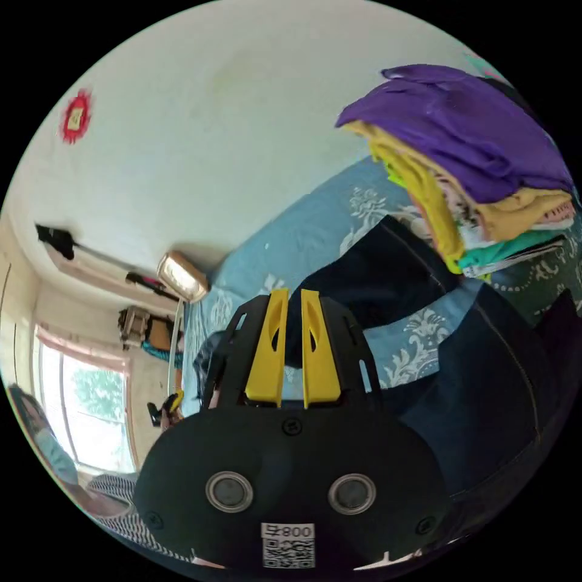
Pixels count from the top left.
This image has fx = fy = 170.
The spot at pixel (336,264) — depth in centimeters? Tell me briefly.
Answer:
I'd say 37.8 cm.
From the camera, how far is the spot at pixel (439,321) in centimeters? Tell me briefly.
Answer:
About 20.9 cm.
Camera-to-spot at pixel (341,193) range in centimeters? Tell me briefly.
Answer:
I'd say 42.4 cm.
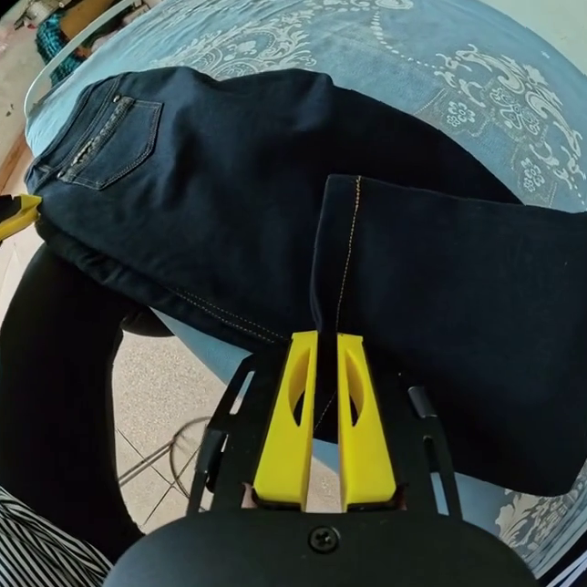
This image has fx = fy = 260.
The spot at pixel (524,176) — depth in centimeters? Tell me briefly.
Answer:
I'd say 19.4 cm.
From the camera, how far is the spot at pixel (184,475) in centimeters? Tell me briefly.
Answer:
About 73.0 cm.
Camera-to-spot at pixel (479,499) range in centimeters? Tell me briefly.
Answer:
I'd say 14.4 cm.
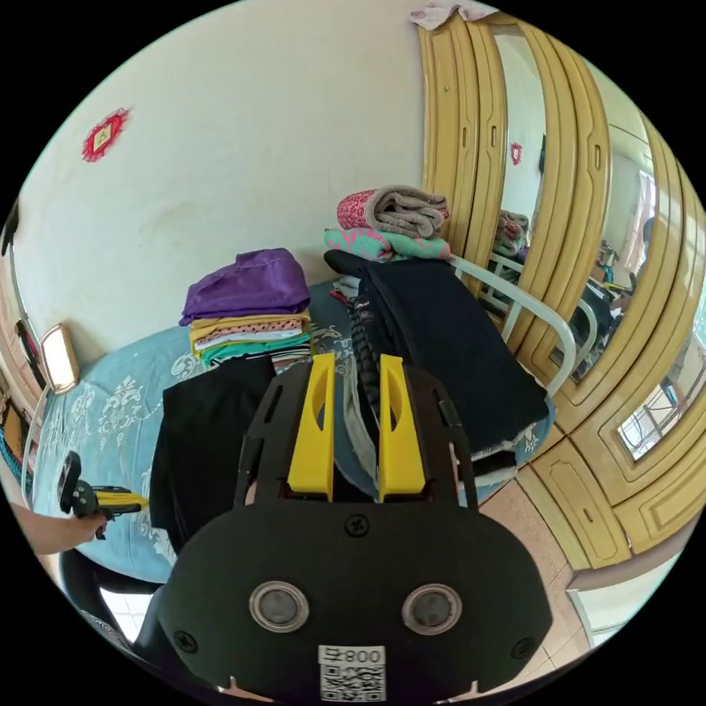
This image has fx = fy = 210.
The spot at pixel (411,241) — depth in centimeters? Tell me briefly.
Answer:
I'd say 46.9 cm.
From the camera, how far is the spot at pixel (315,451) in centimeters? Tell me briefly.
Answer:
About 6.7 cm.
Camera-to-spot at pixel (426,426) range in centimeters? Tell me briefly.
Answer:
I'd say 7.5 cm.
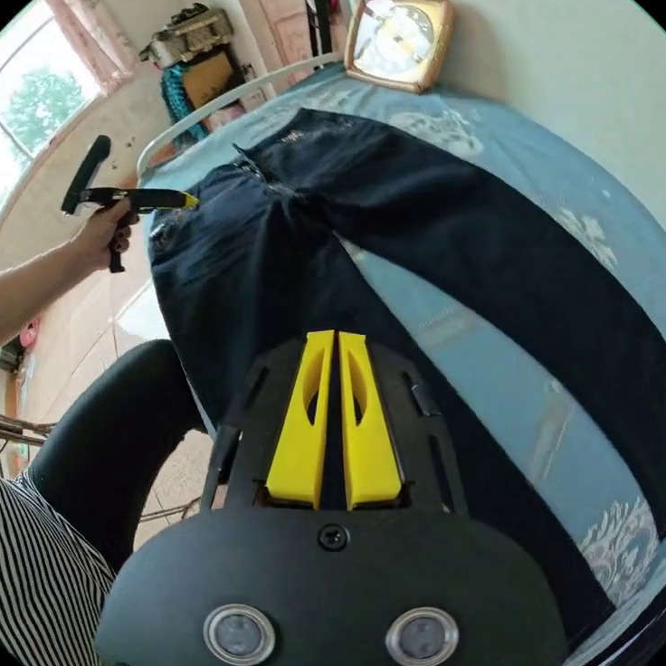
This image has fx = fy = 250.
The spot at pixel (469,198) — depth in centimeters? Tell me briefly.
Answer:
I'd say 31.2 cm.
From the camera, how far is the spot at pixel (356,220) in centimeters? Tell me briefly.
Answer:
About 32.2 cm.
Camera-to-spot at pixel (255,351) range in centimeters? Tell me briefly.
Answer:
I'd say 27.2 cm.
